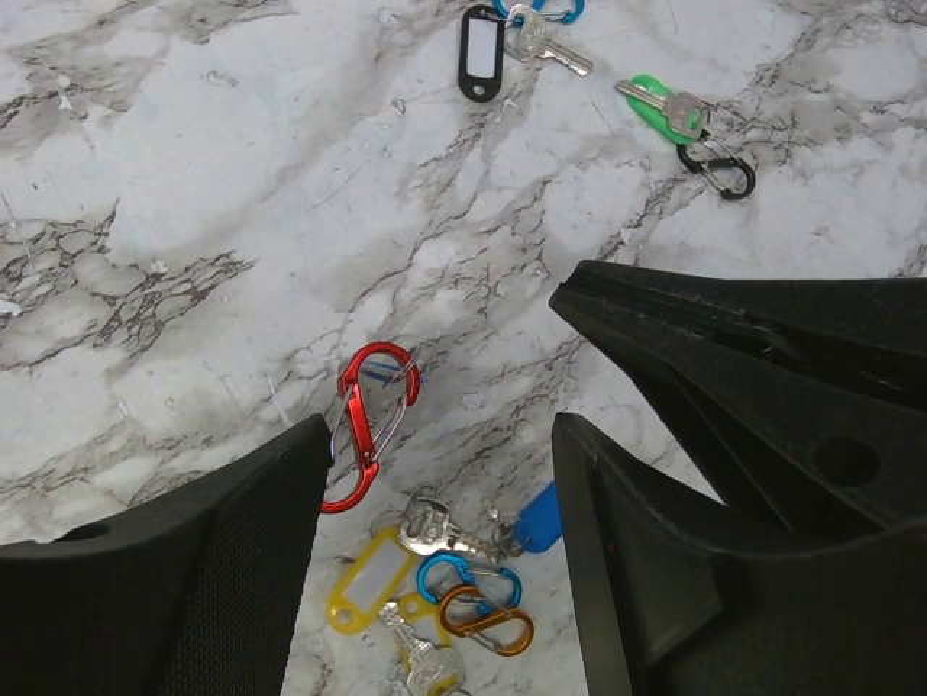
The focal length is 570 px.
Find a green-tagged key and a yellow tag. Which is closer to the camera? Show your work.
Green-tagged key: at (677, 115), depth ≈ 31.0 cm
Yellow tag: at (368, 586), depth ≈ 24.1 cm
Compare the depths: 24.1 < 31.0
Closer: yellow tag
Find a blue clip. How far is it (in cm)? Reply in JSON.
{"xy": [468, 572], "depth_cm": 25.6}
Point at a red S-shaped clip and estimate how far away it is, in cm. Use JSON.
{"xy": [368, 445], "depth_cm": 15.4}
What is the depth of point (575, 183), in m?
0.30
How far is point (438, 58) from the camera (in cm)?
27.9
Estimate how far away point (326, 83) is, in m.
0.26
